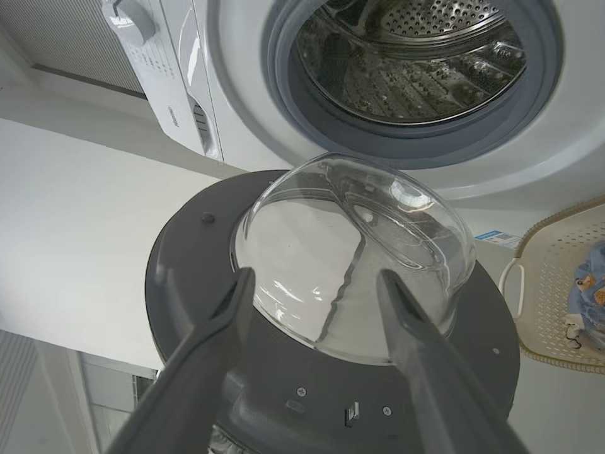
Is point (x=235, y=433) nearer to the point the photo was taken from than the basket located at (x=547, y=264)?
yes
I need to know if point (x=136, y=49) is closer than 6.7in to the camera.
no
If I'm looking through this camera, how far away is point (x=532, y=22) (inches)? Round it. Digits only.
10
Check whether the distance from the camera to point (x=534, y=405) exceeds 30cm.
yes
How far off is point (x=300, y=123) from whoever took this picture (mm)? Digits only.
471
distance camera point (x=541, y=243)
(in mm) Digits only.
519
